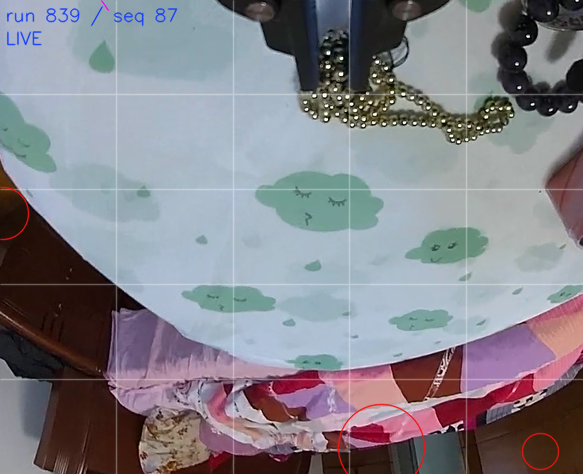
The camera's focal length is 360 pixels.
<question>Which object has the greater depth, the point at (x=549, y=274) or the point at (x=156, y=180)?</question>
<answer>The point at (x=549, y=274)</answer>
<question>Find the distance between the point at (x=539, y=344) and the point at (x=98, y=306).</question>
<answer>~143.9 centimeters</answer>
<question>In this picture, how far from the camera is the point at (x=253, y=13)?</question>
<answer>~7.2 centimeters</answer>
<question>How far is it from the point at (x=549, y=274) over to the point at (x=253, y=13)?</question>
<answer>~35.8 centimeters</answer>
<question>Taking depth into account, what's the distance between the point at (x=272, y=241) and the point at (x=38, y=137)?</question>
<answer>~14.9 centimeters</answer>
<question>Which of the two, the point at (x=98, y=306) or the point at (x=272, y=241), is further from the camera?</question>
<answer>The point at (x=98, y=306)</answer>
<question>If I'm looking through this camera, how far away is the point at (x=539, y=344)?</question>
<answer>~69.1 centimeters</answer>
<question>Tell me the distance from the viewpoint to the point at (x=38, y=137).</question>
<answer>~14.3 centimeters</answer>
